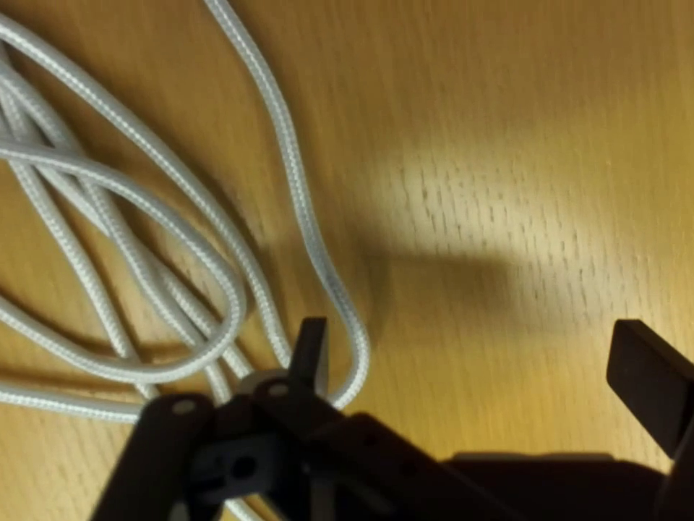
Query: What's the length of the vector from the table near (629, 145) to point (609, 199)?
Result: approximately 2.0 cm
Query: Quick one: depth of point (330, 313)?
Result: approximately 19.5 cm
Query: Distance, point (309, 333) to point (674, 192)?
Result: approximately 14.7 cm
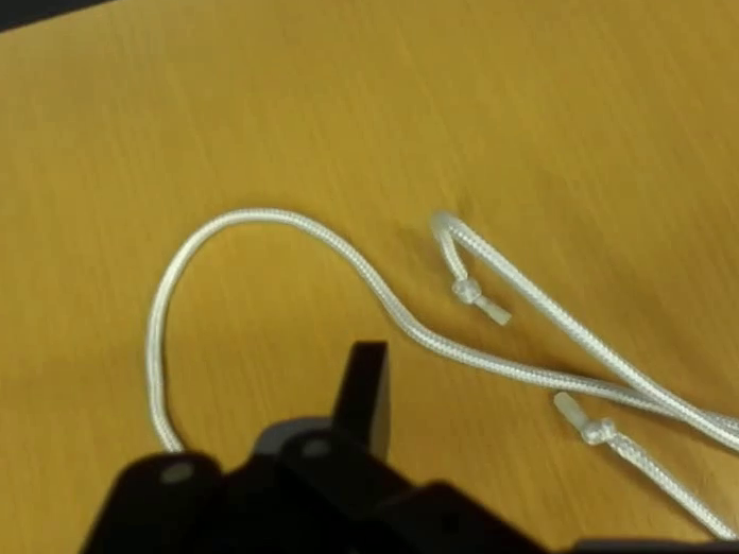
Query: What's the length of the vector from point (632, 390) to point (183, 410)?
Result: approximately 18.3 cm
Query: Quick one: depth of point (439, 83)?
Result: approximately 34.6 cm
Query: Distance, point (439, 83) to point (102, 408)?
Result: approximately 20.1 cm
